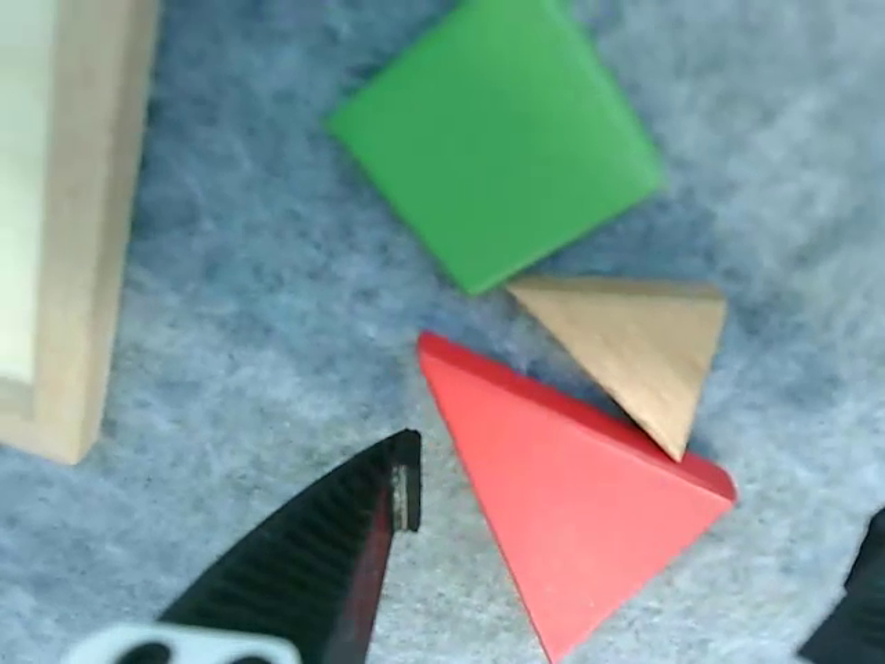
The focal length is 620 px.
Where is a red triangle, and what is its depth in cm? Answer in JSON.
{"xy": [582, 506], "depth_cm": 12.2}
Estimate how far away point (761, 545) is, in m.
0.137
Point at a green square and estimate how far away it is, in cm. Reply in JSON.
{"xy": [498, 137], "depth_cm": 8.7}
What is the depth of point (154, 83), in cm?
9.5
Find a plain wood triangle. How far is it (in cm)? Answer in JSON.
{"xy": [629, 339], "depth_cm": 10.3}
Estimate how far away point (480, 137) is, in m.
0.087
